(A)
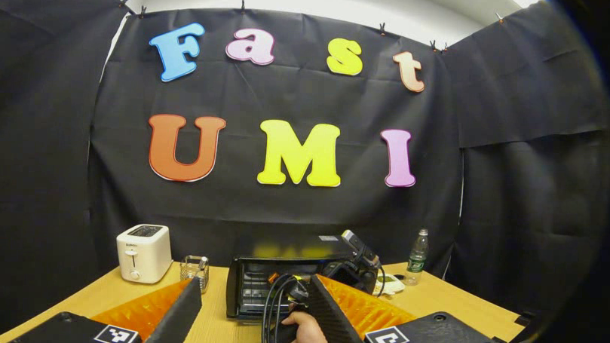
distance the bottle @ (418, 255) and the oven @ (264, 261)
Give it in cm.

49.9 cm.

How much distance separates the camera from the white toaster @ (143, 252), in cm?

50.0 cm.

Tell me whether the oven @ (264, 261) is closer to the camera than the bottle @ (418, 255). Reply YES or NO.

YES.

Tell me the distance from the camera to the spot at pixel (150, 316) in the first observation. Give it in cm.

7.3 cm.

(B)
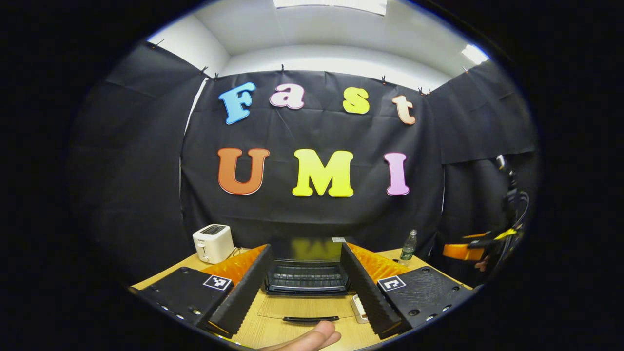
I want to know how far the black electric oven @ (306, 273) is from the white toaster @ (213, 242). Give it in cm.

37.9 cm.

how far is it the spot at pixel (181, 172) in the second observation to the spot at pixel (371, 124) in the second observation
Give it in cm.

124.1 cm.

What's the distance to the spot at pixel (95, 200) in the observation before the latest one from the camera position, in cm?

69.7 cm.

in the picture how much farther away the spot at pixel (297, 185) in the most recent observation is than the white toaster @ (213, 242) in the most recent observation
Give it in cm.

34.2 cm.

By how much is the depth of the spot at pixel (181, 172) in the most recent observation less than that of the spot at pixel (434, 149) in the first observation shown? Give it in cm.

35.3 cm.

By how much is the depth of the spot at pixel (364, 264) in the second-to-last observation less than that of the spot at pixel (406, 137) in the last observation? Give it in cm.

43.3 cm.

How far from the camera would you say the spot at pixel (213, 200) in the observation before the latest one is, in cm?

84.9 cm.

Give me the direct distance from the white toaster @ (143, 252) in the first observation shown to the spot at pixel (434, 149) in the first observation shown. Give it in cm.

127.5 cm.

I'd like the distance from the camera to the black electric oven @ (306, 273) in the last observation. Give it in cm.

45.7 cm.

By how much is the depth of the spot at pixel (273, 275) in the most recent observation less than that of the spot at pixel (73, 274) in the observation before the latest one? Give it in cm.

8.6 cm.

